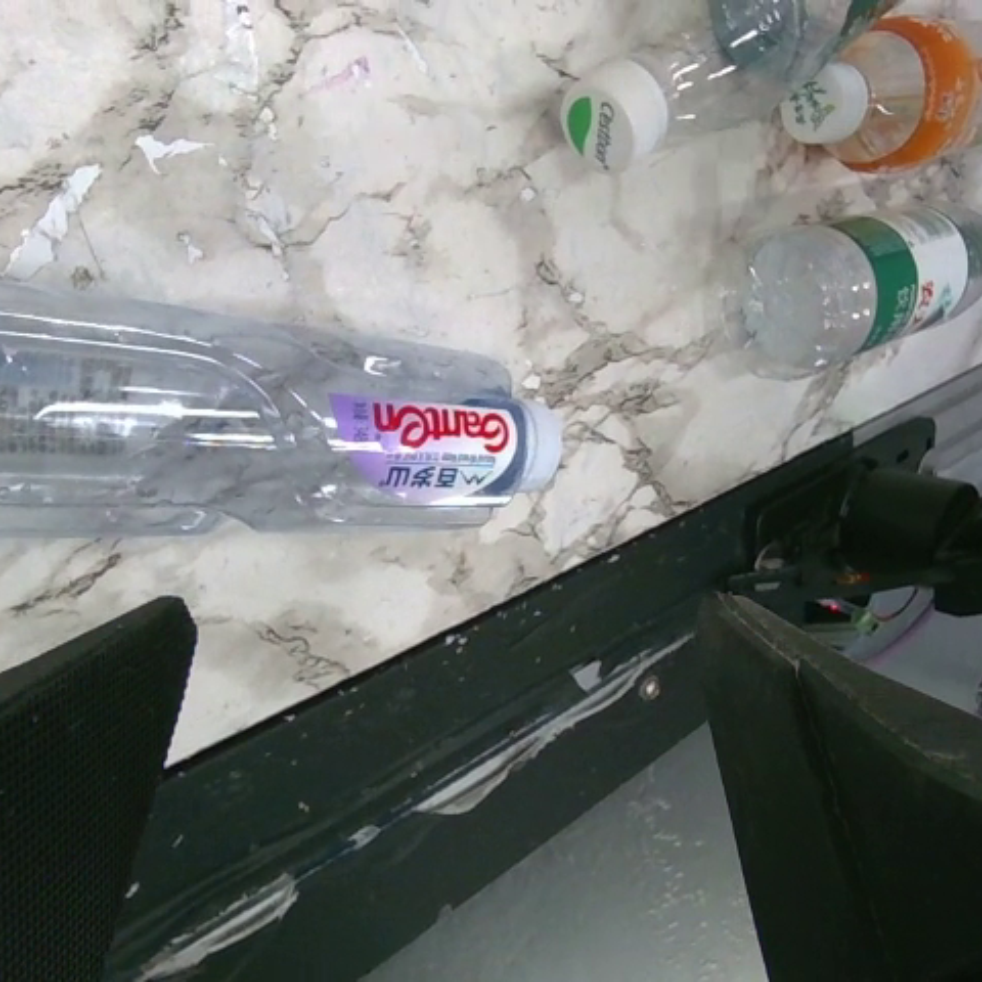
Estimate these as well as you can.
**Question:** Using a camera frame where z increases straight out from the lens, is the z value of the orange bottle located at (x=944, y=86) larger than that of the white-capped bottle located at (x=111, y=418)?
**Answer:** yes

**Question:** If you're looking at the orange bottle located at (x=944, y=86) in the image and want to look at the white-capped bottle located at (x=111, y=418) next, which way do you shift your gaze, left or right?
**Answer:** left

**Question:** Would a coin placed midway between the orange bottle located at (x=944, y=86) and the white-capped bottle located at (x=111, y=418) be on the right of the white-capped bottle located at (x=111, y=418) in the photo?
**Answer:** yes

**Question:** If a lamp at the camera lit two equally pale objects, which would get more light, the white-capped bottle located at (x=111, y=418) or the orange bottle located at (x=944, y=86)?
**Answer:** the white-capped bottle

